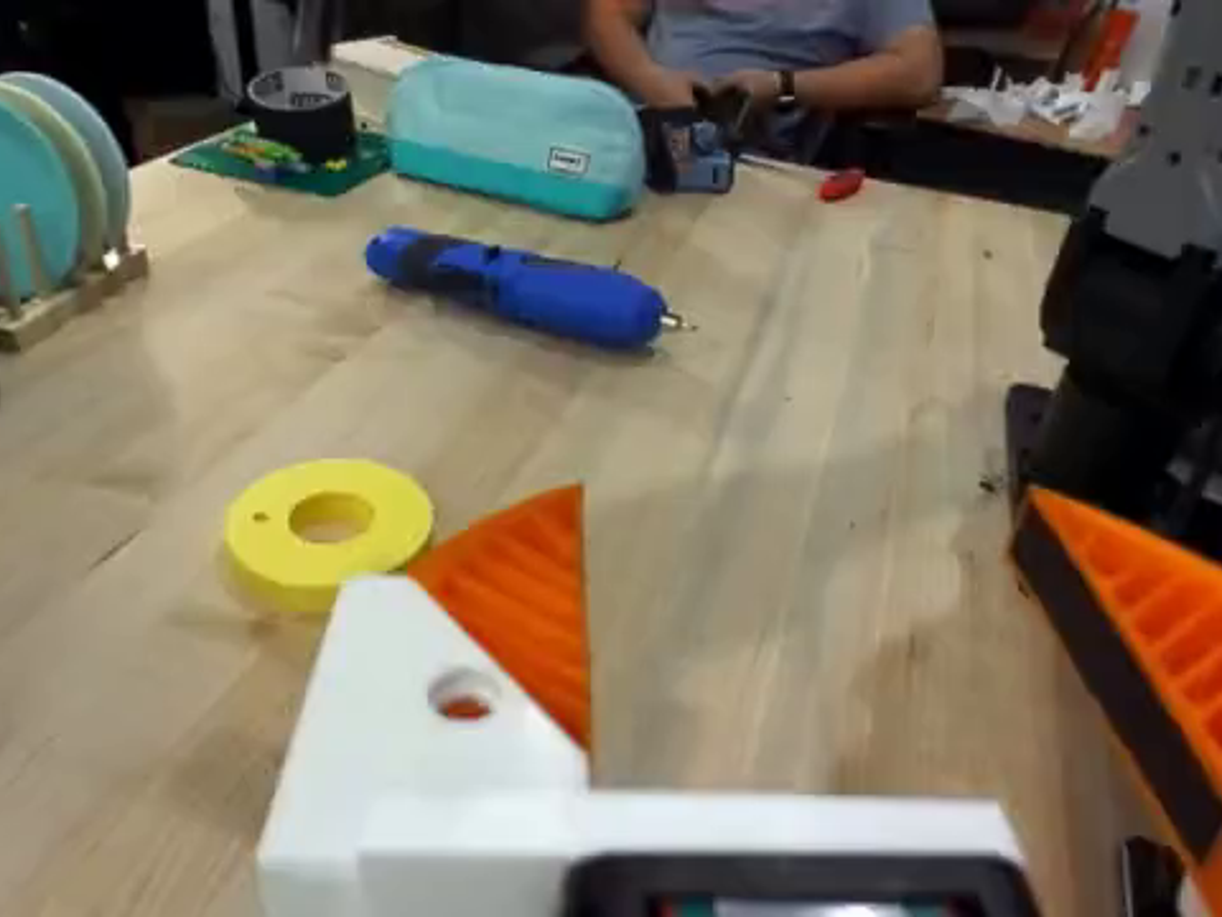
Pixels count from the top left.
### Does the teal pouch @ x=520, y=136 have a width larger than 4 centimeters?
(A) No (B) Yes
B

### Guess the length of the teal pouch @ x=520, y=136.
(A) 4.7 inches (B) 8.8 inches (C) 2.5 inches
B

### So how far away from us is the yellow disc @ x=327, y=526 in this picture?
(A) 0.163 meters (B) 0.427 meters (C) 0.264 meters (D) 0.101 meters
B

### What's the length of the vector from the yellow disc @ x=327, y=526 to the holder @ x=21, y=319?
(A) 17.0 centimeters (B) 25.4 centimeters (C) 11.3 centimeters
B

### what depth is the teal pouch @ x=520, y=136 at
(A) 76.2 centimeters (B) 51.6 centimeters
A

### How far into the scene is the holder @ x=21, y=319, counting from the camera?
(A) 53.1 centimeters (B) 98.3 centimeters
A

